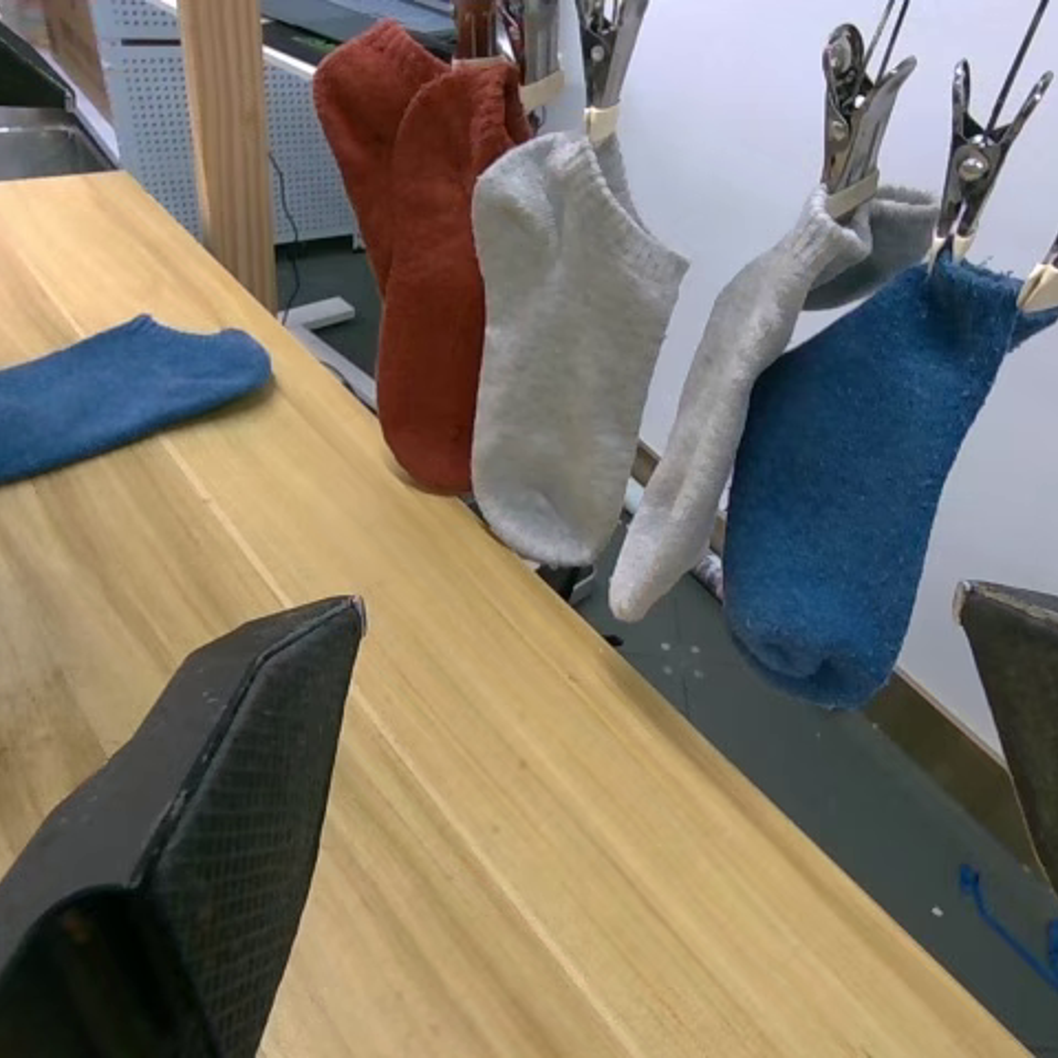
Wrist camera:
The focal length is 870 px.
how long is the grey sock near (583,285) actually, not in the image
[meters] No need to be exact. 0.19 m
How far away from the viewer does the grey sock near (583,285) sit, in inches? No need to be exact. 14 in
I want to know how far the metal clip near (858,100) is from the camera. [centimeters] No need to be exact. 25 cm
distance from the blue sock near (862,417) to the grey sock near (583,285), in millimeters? 132 mm
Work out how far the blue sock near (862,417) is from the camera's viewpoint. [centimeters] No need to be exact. 29 cm
